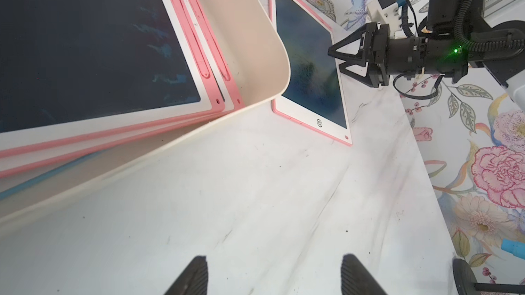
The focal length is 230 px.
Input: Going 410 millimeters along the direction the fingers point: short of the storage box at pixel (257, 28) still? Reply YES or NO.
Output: NO
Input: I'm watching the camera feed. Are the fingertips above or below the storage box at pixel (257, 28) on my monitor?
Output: below
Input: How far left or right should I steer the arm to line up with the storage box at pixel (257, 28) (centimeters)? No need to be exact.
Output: left 2 centimeters
